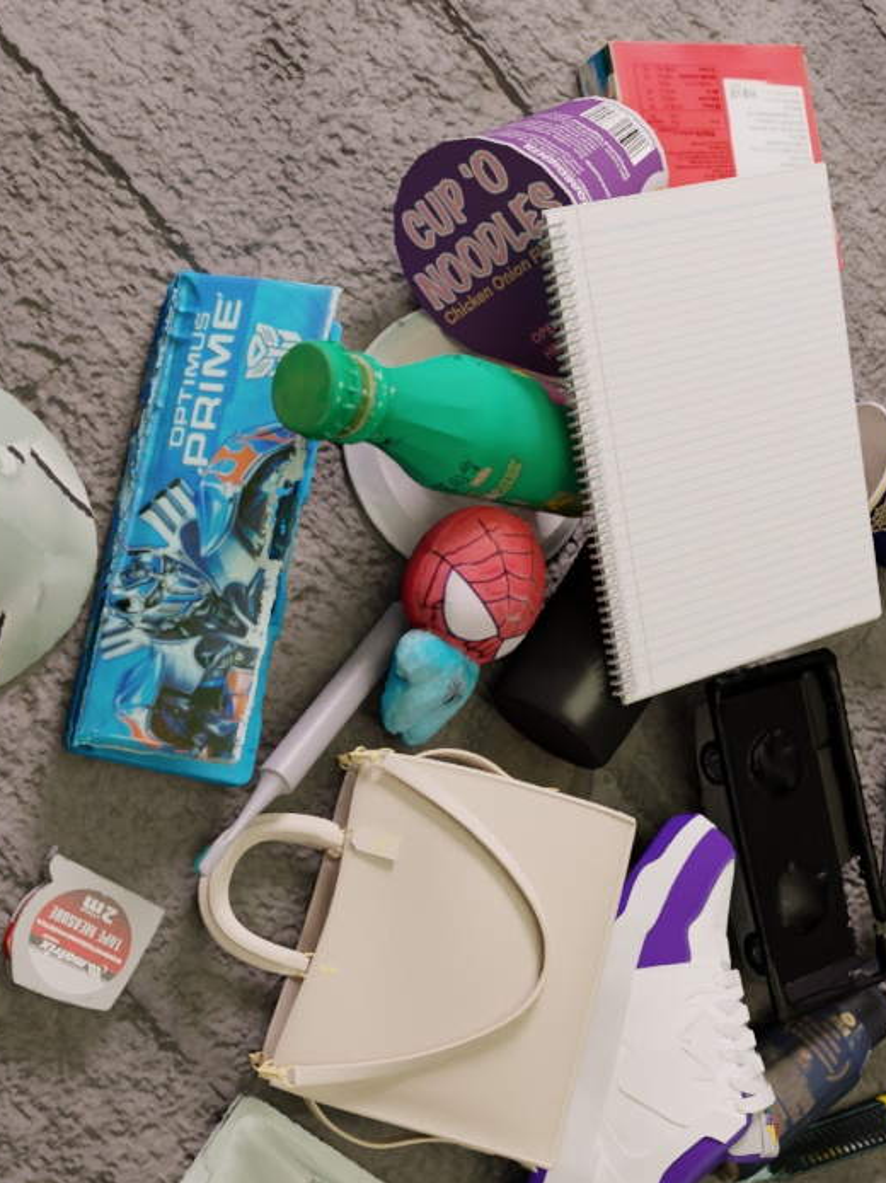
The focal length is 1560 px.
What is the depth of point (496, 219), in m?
0.779
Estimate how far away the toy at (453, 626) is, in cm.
79.5
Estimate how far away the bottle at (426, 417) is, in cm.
76.8
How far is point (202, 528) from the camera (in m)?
0.708
